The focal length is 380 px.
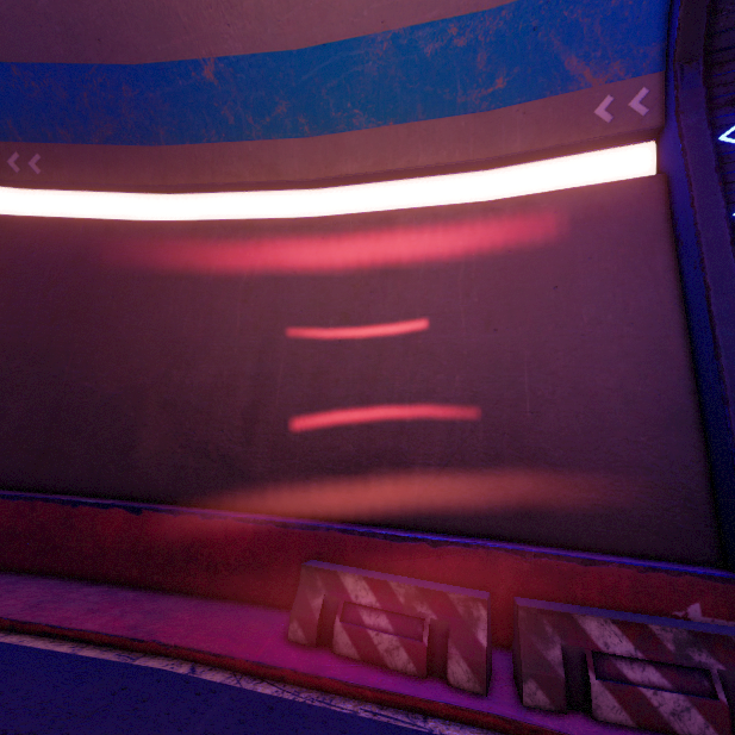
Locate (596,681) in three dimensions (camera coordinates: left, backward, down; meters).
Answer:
(-2.29, -3.81, 3.15)

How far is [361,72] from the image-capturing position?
7730mm

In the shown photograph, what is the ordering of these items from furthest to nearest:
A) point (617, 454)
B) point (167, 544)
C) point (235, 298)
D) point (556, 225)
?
point (235, 298), point (556, 225), point (167, 544), point (617, 454)

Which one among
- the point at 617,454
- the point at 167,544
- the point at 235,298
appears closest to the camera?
the point at 617,454

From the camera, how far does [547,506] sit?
5.95 meters

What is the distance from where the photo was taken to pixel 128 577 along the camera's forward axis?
654 centimetres

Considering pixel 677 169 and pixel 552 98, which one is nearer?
pixel 677 169

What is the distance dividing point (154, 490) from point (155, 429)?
1193 mm

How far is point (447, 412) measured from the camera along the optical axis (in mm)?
6780

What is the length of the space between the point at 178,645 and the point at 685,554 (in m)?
6.76

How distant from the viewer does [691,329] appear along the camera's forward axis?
5.83 meters

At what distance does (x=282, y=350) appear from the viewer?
310 inches

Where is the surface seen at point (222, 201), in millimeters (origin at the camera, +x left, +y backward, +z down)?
(3582, -9401, -4079)

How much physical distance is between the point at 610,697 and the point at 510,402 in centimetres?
385

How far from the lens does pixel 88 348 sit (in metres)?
8.45

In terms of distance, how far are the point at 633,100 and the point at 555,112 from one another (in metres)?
1.24

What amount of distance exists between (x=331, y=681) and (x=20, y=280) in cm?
1062

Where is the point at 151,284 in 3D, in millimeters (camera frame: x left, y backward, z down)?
(4951, -8769, -1914)

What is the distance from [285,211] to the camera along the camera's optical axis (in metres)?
9.17

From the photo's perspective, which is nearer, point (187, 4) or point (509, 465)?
point (509, 465)

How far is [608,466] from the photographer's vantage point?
230 inches

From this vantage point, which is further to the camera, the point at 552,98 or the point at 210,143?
the point at 210,143

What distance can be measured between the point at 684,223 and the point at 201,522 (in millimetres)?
9283
